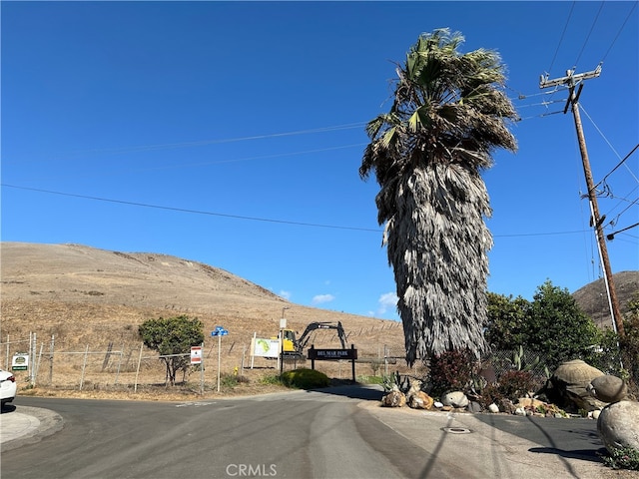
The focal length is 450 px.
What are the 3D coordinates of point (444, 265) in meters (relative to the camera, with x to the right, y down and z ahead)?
(4.69, 0.99, 16.89)

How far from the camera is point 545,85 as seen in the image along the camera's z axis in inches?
892

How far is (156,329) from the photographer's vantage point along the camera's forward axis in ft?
83.7

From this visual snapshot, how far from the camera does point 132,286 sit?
7412 cm

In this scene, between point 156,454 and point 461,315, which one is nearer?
point 156,454

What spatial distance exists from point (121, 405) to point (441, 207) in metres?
14.2

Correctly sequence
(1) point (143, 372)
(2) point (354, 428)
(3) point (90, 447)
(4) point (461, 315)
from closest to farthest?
1. (3) point (90, 447)
2. (2) point (354, 428)
3. (4) point (461, 315)
4. (1) point (143, 372)

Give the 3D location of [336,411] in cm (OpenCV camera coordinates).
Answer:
(60, 592, 1550)

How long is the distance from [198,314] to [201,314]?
1.42 feet

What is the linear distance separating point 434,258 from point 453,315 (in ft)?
7.27

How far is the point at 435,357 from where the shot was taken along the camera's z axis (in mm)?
16797

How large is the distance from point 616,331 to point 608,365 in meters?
2.37

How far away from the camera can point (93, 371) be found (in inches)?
1328

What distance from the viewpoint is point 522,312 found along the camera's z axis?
18.9 metres

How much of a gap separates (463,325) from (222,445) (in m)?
10.7

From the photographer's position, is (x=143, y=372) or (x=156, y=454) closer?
(x=156, y=454)

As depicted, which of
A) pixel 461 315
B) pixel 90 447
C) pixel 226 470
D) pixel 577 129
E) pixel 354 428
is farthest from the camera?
pixel 577 129

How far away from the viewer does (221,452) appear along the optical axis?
862cm

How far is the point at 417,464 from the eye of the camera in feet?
25.5

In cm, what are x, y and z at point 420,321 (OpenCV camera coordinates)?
(381, 310, 1698)

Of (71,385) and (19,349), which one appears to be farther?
(19,349)

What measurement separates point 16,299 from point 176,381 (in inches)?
1475

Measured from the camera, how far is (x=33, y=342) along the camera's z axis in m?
24.8
